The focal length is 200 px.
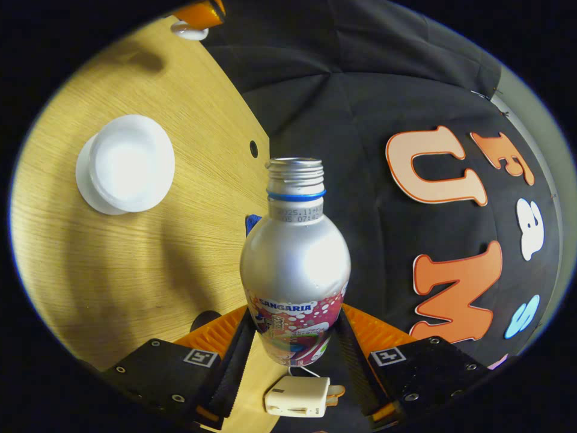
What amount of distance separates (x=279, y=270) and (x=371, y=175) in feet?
1.36

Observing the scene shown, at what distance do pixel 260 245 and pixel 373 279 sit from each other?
1.212 ft

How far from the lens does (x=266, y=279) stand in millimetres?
84

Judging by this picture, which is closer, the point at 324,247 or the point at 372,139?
the point at 324,247

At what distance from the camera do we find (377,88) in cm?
39.8

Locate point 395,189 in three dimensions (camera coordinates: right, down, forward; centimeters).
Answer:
(24.5, -7.1, 38.7)

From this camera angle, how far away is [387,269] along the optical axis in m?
0.36

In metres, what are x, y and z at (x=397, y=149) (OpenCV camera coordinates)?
(0.269, -0.192, 0.396)

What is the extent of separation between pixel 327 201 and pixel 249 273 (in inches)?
15.21

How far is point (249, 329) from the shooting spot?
0.11m

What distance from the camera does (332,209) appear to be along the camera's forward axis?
442 millimetres

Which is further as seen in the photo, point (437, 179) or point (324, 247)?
point (437, 179)

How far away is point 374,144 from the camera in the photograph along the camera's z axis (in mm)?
420

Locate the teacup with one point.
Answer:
(125, 163)

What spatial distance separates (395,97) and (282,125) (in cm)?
36.2

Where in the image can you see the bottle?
(295,258)

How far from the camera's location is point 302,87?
1.556 feet

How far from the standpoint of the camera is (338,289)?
3.54 inches

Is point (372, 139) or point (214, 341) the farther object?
point (372, 139)
